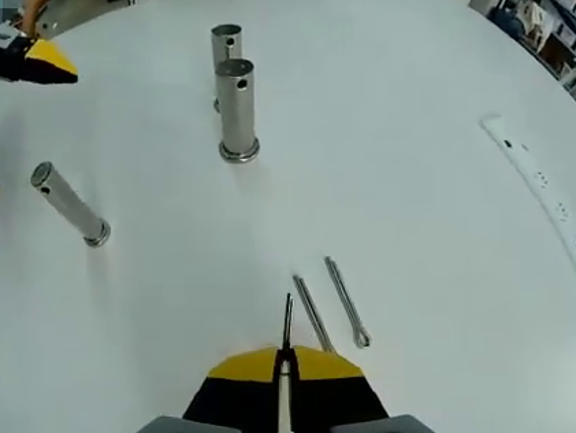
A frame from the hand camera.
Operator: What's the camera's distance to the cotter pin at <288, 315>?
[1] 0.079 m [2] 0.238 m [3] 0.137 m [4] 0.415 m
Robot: 3
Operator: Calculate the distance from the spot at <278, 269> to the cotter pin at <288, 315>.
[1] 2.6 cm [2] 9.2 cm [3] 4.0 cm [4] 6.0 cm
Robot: 1
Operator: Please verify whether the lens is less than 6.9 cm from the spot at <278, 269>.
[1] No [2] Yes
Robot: 1
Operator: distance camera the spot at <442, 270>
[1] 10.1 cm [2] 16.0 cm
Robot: 2
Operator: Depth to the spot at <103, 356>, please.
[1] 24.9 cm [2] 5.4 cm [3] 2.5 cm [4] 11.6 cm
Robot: 4
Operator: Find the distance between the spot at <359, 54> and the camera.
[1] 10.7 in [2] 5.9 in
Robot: 1
